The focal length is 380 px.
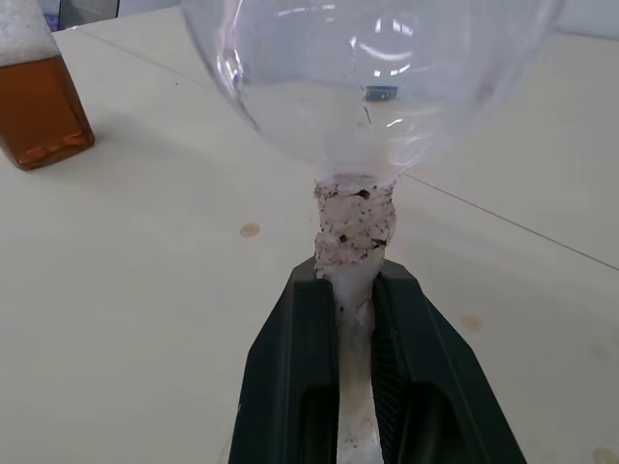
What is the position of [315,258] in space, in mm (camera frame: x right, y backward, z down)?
(2, -80, 5)

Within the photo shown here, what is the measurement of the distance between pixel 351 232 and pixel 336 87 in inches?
2.23

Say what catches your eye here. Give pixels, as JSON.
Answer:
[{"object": "glass", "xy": [372, 97]}]

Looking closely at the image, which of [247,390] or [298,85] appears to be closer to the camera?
[247,390]

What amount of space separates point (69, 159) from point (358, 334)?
0.905ft

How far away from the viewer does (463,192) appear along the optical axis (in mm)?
221

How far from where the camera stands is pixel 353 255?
0.241ft

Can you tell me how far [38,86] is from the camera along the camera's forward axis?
0.767ft

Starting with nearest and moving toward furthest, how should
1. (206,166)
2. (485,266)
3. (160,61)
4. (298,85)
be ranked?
(298,85)
(485,266)
(206,166)
(160,61)

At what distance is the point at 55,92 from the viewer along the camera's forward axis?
9.53 inches

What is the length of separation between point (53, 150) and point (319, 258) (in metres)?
0.260

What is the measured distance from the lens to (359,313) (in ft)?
0.251

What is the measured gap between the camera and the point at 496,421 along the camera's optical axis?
0.057 metres

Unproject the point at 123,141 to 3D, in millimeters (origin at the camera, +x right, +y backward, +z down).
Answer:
(-140, -286, -69)

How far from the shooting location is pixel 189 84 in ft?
1.187

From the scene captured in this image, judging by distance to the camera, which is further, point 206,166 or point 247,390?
point 206,166

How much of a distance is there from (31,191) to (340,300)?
0.251 meters

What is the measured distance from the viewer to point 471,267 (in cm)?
17.8
